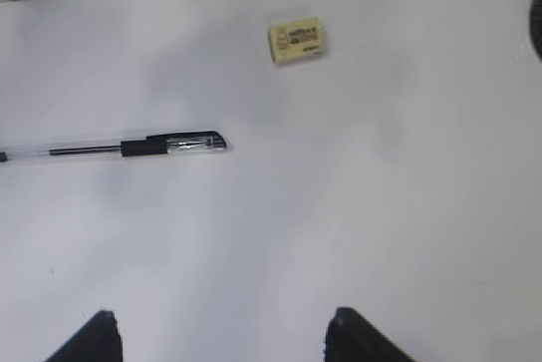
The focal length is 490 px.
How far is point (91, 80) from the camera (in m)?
0.322
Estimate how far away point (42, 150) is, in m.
0.321
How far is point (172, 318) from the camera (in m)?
0.325
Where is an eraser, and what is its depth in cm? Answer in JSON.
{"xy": [296, 39], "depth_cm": 31.4}
